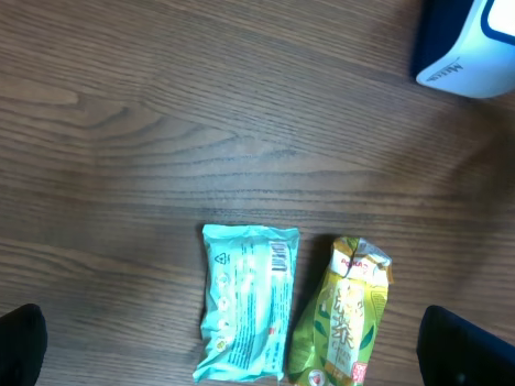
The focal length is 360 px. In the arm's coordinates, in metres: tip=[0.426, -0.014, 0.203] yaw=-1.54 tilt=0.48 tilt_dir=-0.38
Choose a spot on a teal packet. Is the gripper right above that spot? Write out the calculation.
Teal packet: pixel (251, 251)
Spot straight below the gripper: (175, 235)
Error right in the picture ≈ 0.060 m
Error up in the picture ≈ -0.011 m
Picture right, in the arm's axes = (cos(yaw), sin(yaw)) = (cos(-1.54), sin(-1.54)) = (0.031, -1.000)
Picture up, in the arm's axes = (-sin(yaw), cos(yaw)) = (1.000, 0.031)
Move = error right · picture right + error up · picture up = 0.060 · (0.031, -1.000) + (-0.011) · (1.000, 0.031) = (-0.009, -0.060) m
Goal = tip + move = (0.426, -0.014) + (-0.009, -0.060) = (0.417, -0.074) m
Distance to move = √((-0.009)² + (-0.060)²) = 0.061 m
Lined up (within 0.02 m)? 0.061 ≥ 0.02, so no
